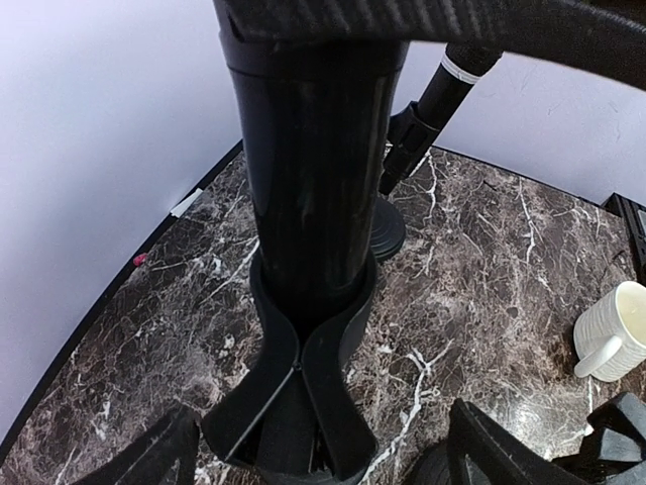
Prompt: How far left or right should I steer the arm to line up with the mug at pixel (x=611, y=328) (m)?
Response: right 0.314

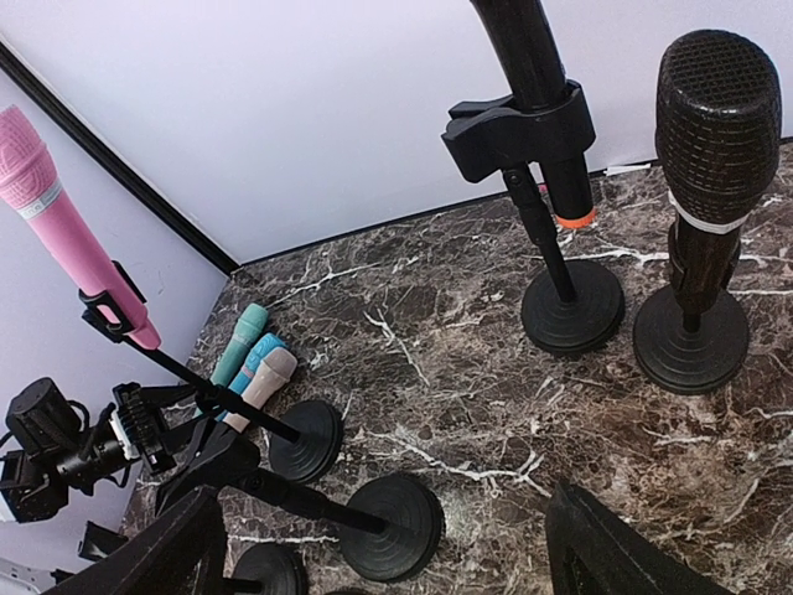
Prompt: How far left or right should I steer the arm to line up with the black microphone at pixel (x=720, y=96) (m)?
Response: right 0.086

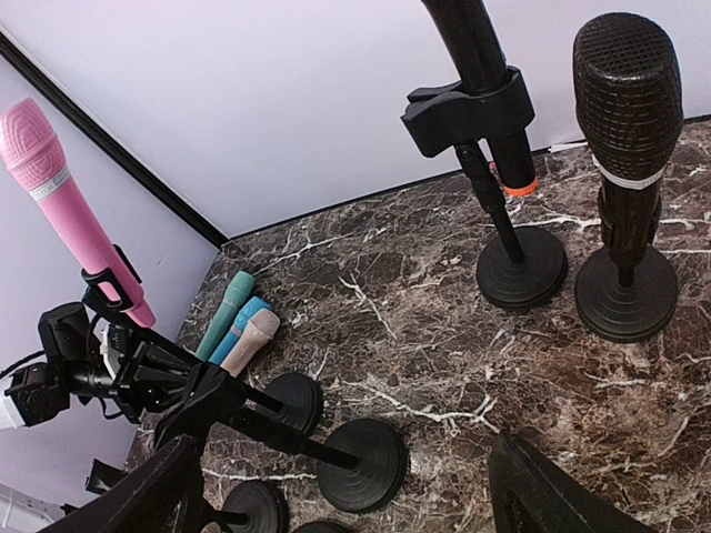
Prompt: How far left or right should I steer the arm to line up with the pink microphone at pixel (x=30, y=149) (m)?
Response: left 0.218

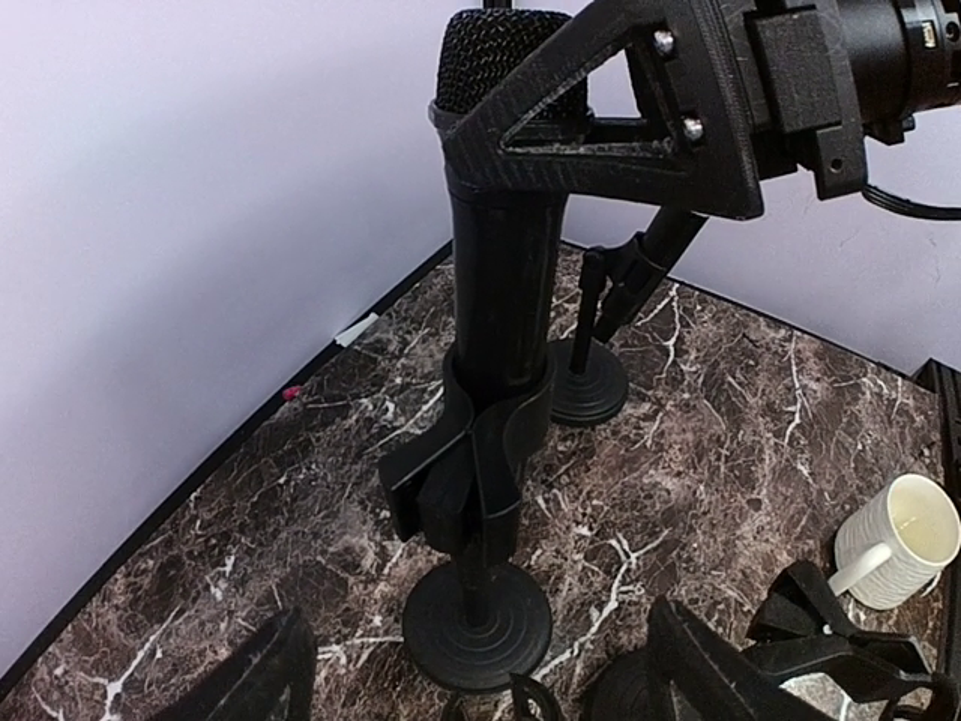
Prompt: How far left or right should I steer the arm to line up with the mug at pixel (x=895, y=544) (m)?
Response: right 0.332

